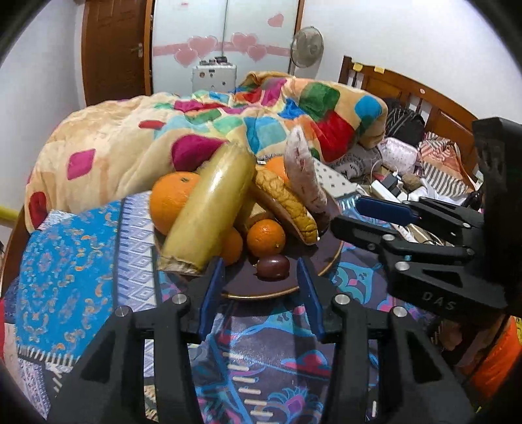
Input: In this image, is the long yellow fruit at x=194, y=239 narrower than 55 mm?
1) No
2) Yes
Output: 2
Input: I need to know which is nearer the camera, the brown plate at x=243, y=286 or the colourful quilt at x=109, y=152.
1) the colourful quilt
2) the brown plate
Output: 2
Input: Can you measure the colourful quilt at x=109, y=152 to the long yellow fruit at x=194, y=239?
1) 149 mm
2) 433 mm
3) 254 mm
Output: 2
